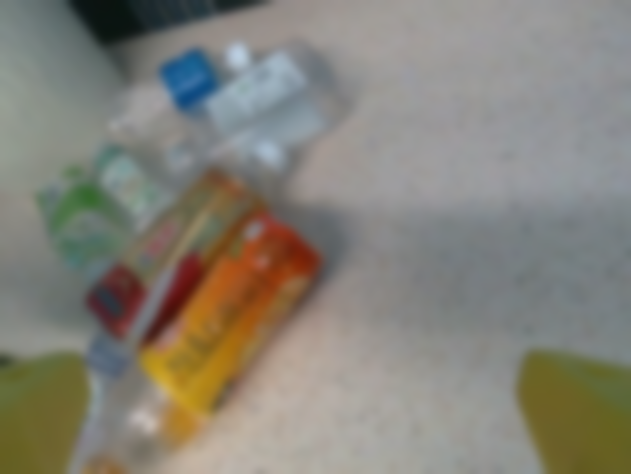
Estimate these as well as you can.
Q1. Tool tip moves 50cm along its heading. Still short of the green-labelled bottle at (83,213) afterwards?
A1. Nope

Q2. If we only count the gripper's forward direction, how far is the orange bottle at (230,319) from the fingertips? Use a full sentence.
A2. Along where the gripper points, the separation between its tips and the orange bottle at (230,319) is 13.8cm.

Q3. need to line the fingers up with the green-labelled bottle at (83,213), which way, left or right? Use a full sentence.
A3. The green-labelled bottle at (83,213) is positioned to the gripper's left.

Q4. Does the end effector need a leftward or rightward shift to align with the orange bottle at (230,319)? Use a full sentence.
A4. Compared with the jaws, the orange bottle at (230,319) is off to the left.

